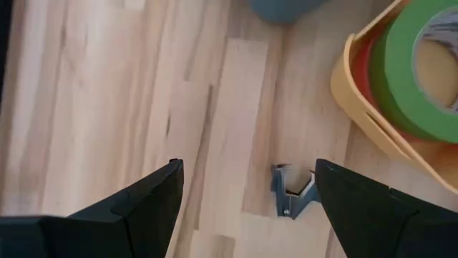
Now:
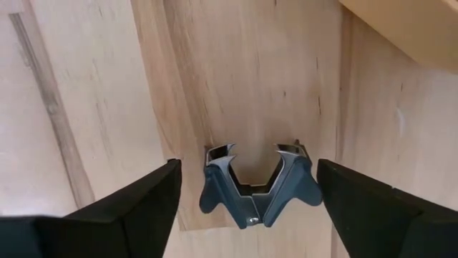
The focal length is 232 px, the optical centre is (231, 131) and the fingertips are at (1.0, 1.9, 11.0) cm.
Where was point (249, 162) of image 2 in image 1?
[291, 180]
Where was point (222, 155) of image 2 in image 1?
[282, 167]
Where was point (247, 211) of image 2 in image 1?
[285, 205]
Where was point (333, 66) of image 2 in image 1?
[343, 145]
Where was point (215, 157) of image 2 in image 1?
[279, 167]
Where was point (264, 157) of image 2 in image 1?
[299, 180]
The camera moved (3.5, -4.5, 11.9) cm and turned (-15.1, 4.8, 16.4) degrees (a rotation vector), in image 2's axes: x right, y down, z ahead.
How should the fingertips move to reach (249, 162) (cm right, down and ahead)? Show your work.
Same point in image 1: (291, 180)
Lens distortion: small
With the camera's turn undone = (291, 180) rotated by (15.1, -4.8, -16.4) degrees = (273, 103)
Parallax in y = 103 − 162 = -59 px
Pixels from centre = 103 − 131 = -28 px
Depth = (focal length × move down − pixels from centre × move ahead) / parallax = (232 × (-4.5) − (-28) × 11.9) / (-59) = (-1044 − (-333.2)) / (-59) = -710.8 / (-59) = 12.0 cm
Right of the camera = (x − centre x) × depth / focal length = (249 − 231) × 12.0 / 232 = 0.9 cm
Down from the camera = (y − centre y) × depth / focal length = (162 − 131) × 12.0 / 232 = 1.6 cm
Offset = (right, down, depth) − fingertips = (0.9, 1.6, 12.0) − (1.0, 1.9, 11.0) = (-0.1, -0.3, 1.0) cm
Between the fingers? maybe
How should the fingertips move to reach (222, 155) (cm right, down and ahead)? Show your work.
Same point in image 1: (282, 167)
Lens distortion: small
With the camera's turn undone = (282, 167) rotated by (15.1, -4.8, -16.4) degrees = (261, 93)
Parallax in y = 93 − 155 = -62 px
Pixels from centre = 93 − 131 = -38 px
Depth = (focal length × move down − pixels from centre × move ahead) / parallax = (232 × (-4.5) − (-38) × 11.9) / (-62) = (-1044 − (-452.2)) / (-62) = -591.8 / (-62) = 9.5 cm
Right of the camera = (x − centre x) × depth / focal length = (222 − 231) × 9.5 / 232 = -0.4 cm
Down from the camera = (y − centre y) × depth / focal length = (155 − 131) × 9.5 / 232 = 1.0 cm
Offset = (right, down, depth) − fingertips = (-0.4, 1.0, 9.5) − (1.0, 1.9, 11.0) = (-1.4, -0.9, -1.5) cm
Between the fingers? maybe
